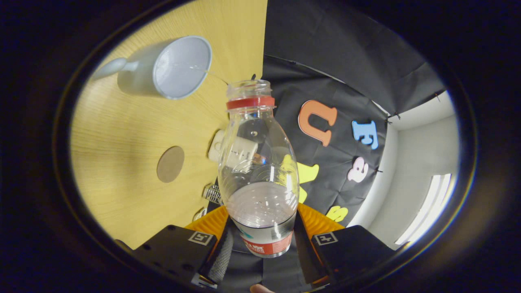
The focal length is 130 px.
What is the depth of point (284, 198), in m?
0.09
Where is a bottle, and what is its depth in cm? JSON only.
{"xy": [257, 177], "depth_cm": 8.3}
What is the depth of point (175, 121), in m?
0.26
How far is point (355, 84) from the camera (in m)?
0.76
